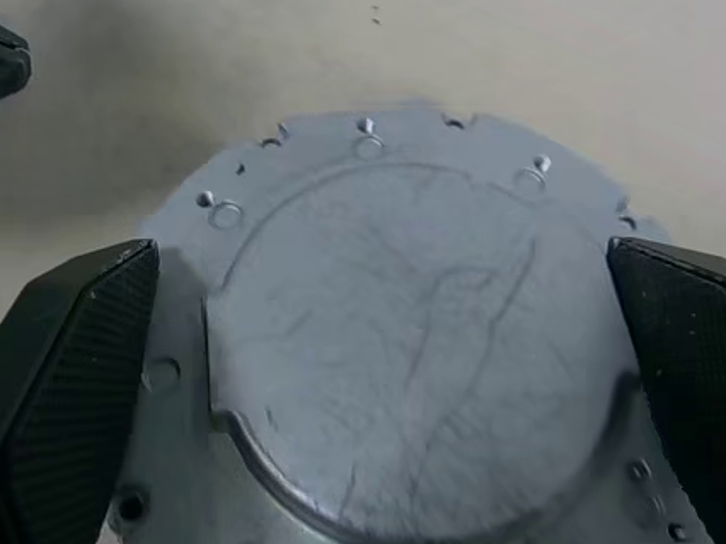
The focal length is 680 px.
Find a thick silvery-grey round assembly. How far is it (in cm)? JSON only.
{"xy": [394, 408], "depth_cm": 8.6}
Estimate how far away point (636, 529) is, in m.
0.079
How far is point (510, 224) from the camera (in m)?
0.101
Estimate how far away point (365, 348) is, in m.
0.090
